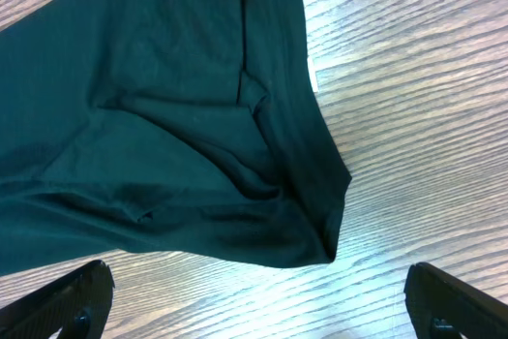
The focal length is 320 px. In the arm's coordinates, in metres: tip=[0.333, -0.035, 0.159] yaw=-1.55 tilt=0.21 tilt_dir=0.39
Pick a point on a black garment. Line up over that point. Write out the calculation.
Black garment: at (141, 140)
Where the gripper would land: (275, 160)
Offset right in the picture ~ -0.110 m
Offset up in the picture ~ 0.013 m
Picture right, in the arm's axes = (cos(yaw), sin(yaw)) = (cos(-1.55), sin(-1.55)) = (0.021, -1.000)
Picture up, in the arm's axes = (-sin(yaw), cos(yaw)) = (1.000, 0.021)
Move = offset right * picture right + offset up * picture up = -0.110 * (0.021, -1.000) + 0.013 * (1.000, 0.021) = (0.011, 0.110) m
Goal = tip + move = (0.333, -0.035) + (0.011, 0.110) = (0.344, 0.075) m
Distance to move = sqrt(0.011**2 + 0.110**2) = 0.111 m
Lined up before the move (within 0.02 m)? 0.111 >= 0.02, so no
